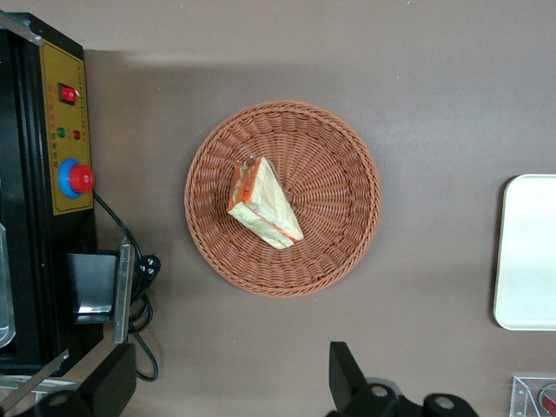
- For a two-finger grasp, how wide is the round reddish-brown wicker basket at (323,162)?
(a) 14.3cm
(b) 29.0cm
- b
- Give me the depth of the round reddish-brown wicker basket at (323,162).
(a) 53.1cm
(b) 189.6cm
(c) 100.4cm
- a
